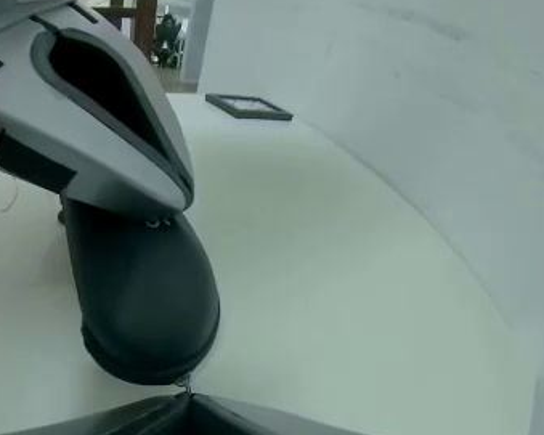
Operator: Which sits further from the lens, the case at (150, 299) or the point at (349, 403)? Reply in plain English.
Robot: Of the point at (349, 403) and the case at (150, 299), the camera is farther from the point at (349, 403).
Operator: From where this photo was taken, how far away is the point at (26, 103)? Reply in plain English.
Robot: The distance between the lens and the point at (26, 103) is 4.9 cm.
Operator: Please report the distance between the lens and the point at (332, 90). Reply in plain English.
Robot: Along the camera's viewing axis, the point at (332, 90) is 51.4 cm out.
Operator: The point at (332, 90) is how far from the case at (150, 299)? Reply in plain English.
Robot: The case at (150, 299) and the point at (332, 90) are 55.1 cm apart.
Operator: I want to know how far the point at (307, 222) is from the camera. Reply in plain English.
Robot: The camera's distance to the point at (307, 222) comes out to 25.8 cm.
Operator: Is the point at (37, 222) in front of the point at (283, 225), as seen from the camera? True or false?
Robot: true
Operator: Is the point at (247, 223) less than 31 cm out from the lens? True or false?
Robot: true
